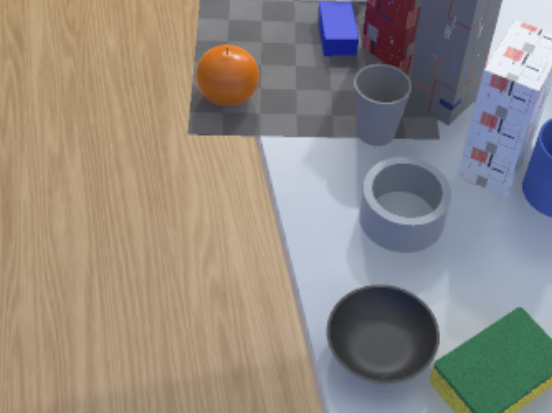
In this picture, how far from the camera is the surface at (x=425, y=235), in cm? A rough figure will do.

97

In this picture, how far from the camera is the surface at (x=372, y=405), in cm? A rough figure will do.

88

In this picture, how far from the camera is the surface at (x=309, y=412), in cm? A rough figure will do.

160

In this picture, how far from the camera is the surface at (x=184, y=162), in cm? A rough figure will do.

195

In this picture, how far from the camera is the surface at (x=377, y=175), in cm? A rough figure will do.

100

